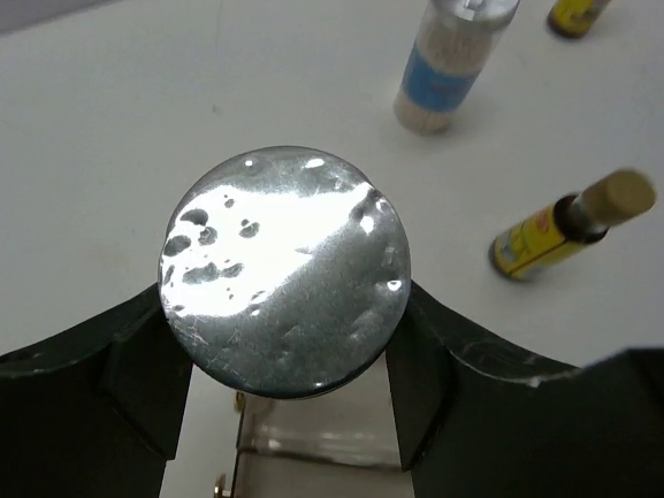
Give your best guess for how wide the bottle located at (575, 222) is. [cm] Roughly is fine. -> 4 cm
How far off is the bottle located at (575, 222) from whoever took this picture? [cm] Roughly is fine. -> 29 cm
